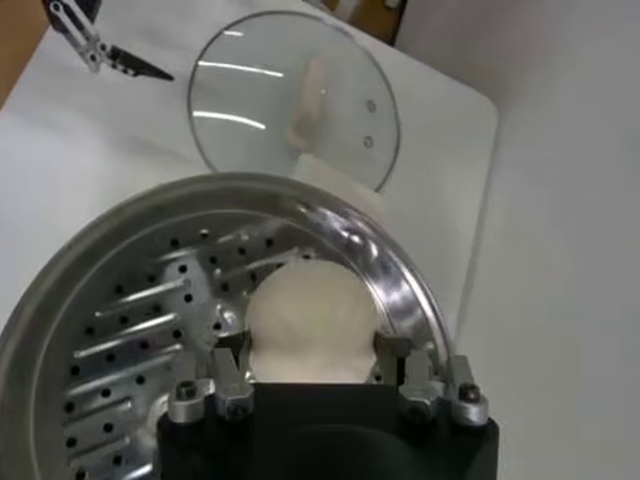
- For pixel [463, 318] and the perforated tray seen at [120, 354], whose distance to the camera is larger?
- Pixel [463, 318] is the more distant one.
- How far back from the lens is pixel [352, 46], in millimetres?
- 598 millimetres, roughly.
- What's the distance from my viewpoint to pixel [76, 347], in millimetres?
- Pixel [76, 347] sits about 292 millimetres away.
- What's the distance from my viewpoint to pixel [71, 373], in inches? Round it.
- 11 inches, roughly.
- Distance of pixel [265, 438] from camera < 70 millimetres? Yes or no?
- No.
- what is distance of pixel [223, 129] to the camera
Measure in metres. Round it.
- It's about 0.52 metres away.
